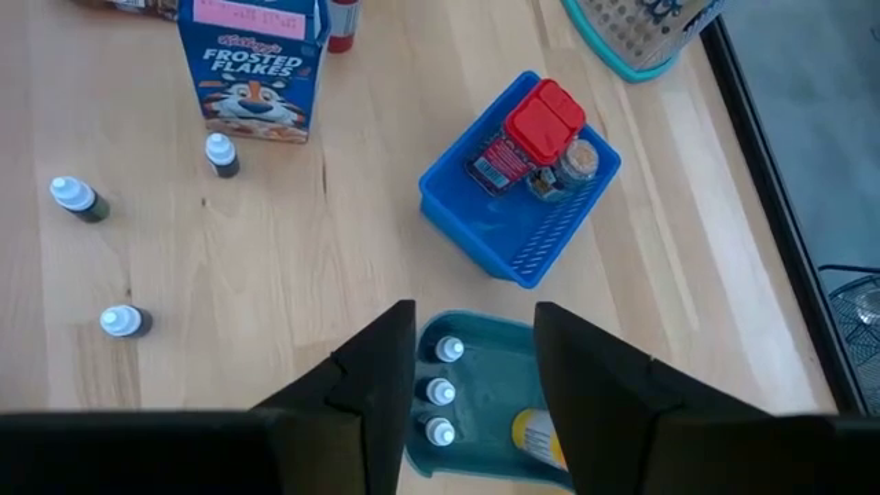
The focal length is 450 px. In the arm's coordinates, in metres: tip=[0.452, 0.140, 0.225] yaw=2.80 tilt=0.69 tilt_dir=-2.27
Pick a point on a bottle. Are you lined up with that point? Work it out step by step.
Bottle: pixel (74, 194)
Spot straight below the gripper: (361, 357)
Offset right in the image: about -0.180 m
Offset up in the image: about 0.090 m
Image right, in the arm's axes = (cos(yaw), sin(yaw)) = (cos(2.80), sin(2.80)) = (-0.942, 0.335)
Image up, in the arm's axes = (-sin(yaw), cos(yaw)) = (-0.335, -0.942)
Move = offset right * image right + offset up * image up = -0.180 * (-0.942, 0.335) + 0.090 * (-0.335, -0.942) = (0.139, -0.145) m
Goal = tip + move = (0.452, 0.140) + (0.139, -0.145) = (0.591, -0.005) m
Length of the move = sqrt(0.139^2 + (-0.145)^2) = 0.201 m
Lined up (within 0.02 m)? 0.201 >= 0.02, so no
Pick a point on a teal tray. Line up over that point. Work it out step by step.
Teal tray: pixel (492, 376)
Spot straight below the gripper: (361, 357)
Offset right in the image: about 0.104 m
Offset up in the image: about -0.012 m
Image right, in the arm's axes = (cos(yaw), sin(yaw)) = (cos(2.80), sin(2.80)) = (-0.942, 0.335)
Image up, in the arm's axes = (-sin(yaw), cos(yaw)) = (-0.335, -0.942)
Move = offset right * image right + offset up * image up = 0.104 * (-0.942, 0.335) + (-0.012) * (-0.335, -0.942) = (-0.094, 0.046) m
Goal = tip + move = (0.452, 0.140) + (-0.094, 0.046) = (0.358, 0.186) m
Length of the move = sqrt((-0.094)^2 + 0.046^2) = 0.105 m
Already lined up (within 0.02 m)? 0.105 >= 0.02, so no
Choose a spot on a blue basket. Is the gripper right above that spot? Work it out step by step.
Blue basket: pixel (512, 228)
Spot straight below the gripper: (361, 357)
Offset right in the image: about 0.126 m
Offset up in the image: about 0.113 m
Image right, in the arm's axes = (cos(yaw), sin(yaw)) = (cos(2.80), sin(2.80)) = (-0.942, 0.335)
Image up, in the arm's axes = (-sin(yaw), cos(yaw)) = (-0.335, -0.942)
Move = offset right * image right + offset up * image up = 0.126 * (-0.942, 0.335) + 0.113 * (-0.335, -0.942) = (-0.157, -0.064) m
Goal = tip + move = (0.452, 0.140) + (-0.157, -0.064) = (0.295, 0.076) m
Length of the move = sqrt((-0.157)^2 + (-0.064)^2) = 0.170 m
Lined up (within 0.02 m)? 0.170 >= 0.02, so no
